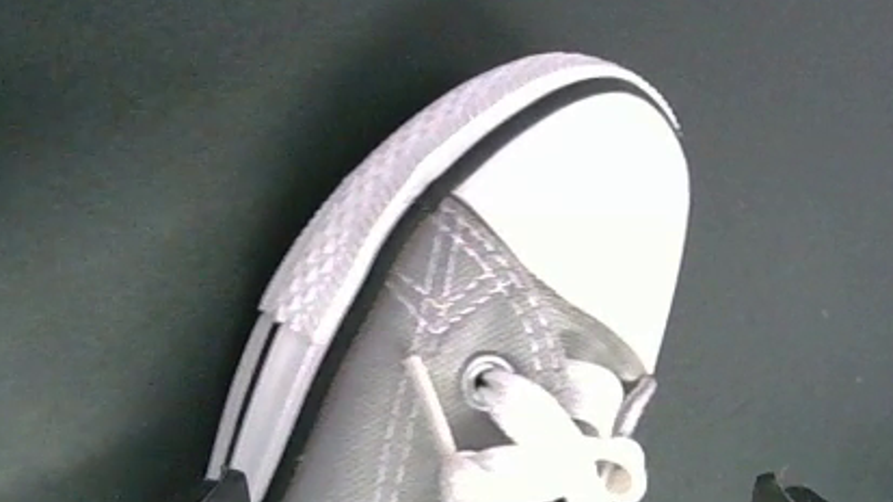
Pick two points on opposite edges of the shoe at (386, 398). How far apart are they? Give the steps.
Real size ≈ 7.9 cm
Opposite edges: (230, 393), (643, 408)
Size in pixels = √((643 - 230)² + (408 - 393)²) = 413 px
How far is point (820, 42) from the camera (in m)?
0.29
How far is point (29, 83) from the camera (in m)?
0.14
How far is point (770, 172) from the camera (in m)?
0.28
